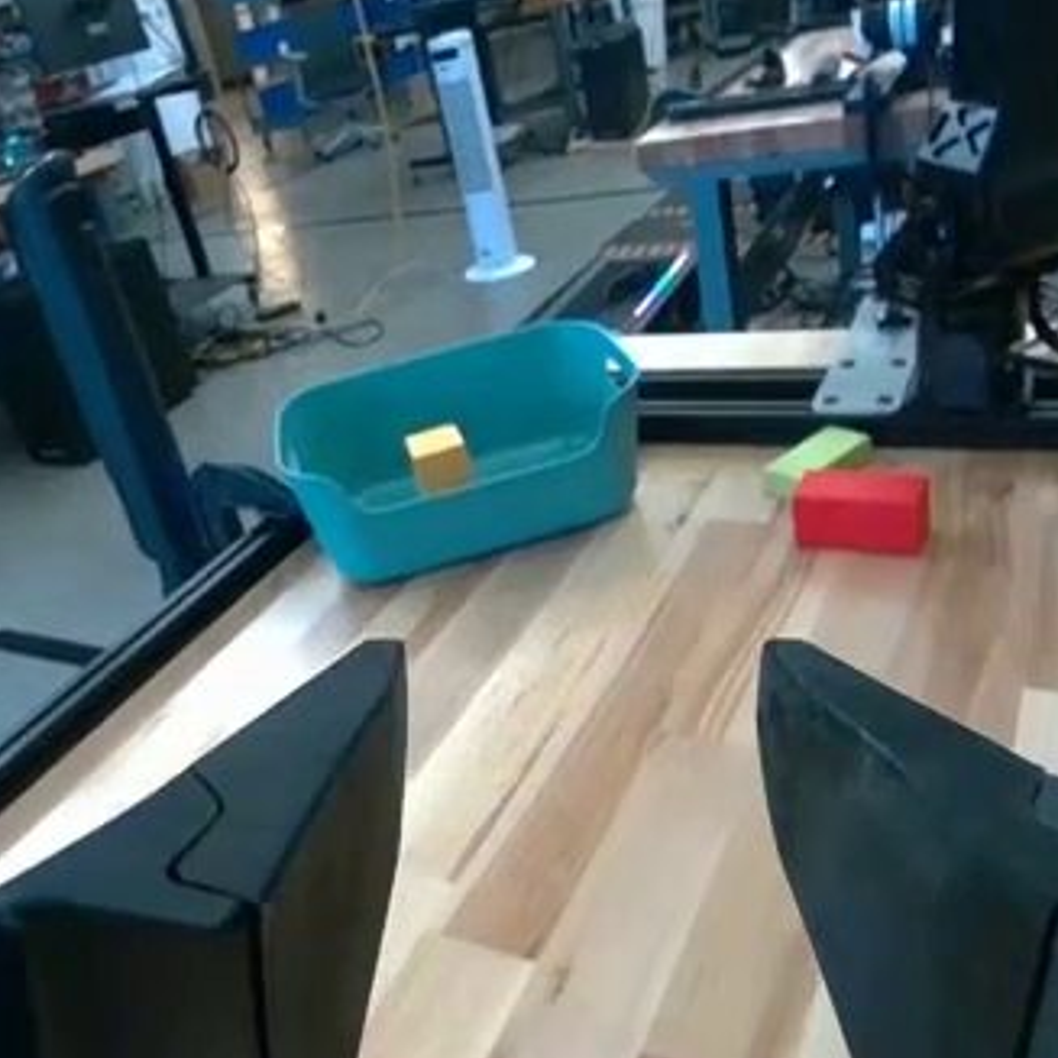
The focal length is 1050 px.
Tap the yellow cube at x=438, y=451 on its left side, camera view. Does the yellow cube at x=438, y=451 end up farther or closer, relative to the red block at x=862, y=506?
closer
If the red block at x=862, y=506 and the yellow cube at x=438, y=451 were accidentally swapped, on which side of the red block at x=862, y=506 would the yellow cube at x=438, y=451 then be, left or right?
right
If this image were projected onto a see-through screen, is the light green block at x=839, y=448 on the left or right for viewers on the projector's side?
right
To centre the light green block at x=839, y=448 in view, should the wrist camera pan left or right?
right
